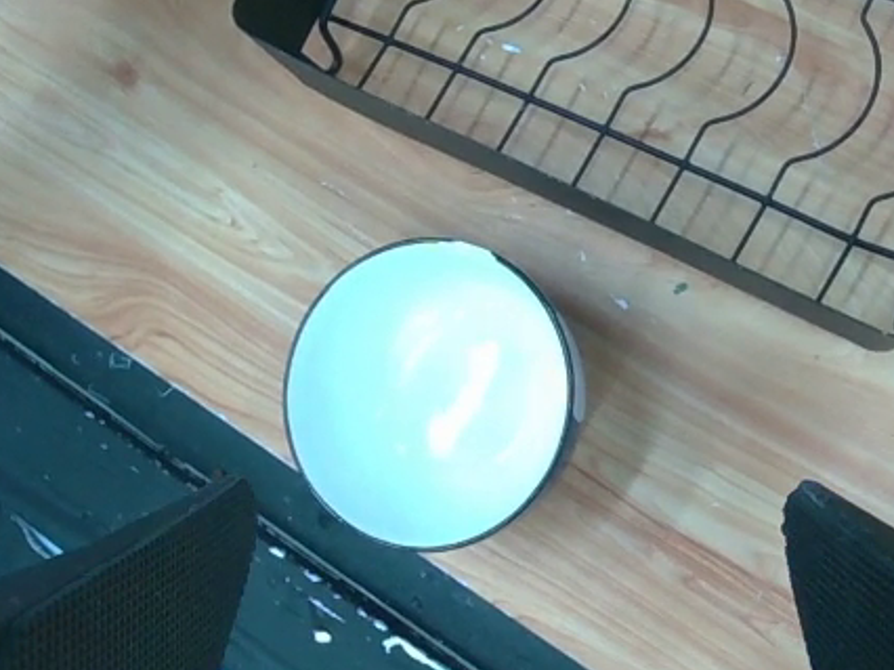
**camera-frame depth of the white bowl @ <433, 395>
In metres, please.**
0.360m

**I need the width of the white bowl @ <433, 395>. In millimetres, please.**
112mm

